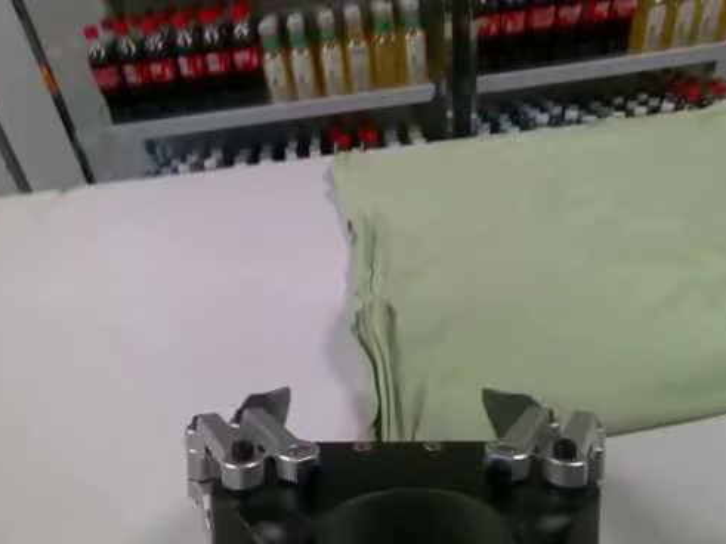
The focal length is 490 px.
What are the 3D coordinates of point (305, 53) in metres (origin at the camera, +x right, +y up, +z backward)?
(-0.148, 0.555, -1.234)

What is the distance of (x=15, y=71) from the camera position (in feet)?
5.808

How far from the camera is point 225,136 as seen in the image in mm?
1518

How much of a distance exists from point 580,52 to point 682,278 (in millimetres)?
1164

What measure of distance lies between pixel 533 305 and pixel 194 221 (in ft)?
1.183

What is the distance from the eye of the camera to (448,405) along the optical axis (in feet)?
0.933

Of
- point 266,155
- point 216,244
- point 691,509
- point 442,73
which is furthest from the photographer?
point 266,155

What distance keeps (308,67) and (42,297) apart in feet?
3.265

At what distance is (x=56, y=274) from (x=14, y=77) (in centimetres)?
180.4

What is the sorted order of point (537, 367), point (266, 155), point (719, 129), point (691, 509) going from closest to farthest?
1. point (691, 509)
2. point (537, 367)
3. point (719, 129)
4. point (266, 155)

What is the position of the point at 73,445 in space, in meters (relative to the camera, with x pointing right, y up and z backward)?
(-0.176, -0.105, -0.290)

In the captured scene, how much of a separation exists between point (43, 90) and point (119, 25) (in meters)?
0.823

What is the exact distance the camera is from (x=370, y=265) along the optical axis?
411 millimetres

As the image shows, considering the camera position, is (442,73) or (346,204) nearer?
(346,204)

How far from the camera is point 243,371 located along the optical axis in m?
0.328

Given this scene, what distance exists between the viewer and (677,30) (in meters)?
1.273

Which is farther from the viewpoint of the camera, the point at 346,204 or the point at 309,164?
the point at 309,164

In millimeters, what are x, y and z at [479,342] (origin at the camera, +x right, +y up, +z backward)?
(78, -47, -325)

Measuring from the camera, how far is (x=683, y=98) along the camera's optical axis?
1.368 m

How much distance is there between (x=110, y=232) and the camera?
1.715ft

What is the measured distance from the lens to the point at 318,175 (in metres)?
0.590

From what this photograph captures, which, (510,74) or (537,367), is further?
(510,74)

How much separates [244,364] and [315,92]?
1087 millimetres
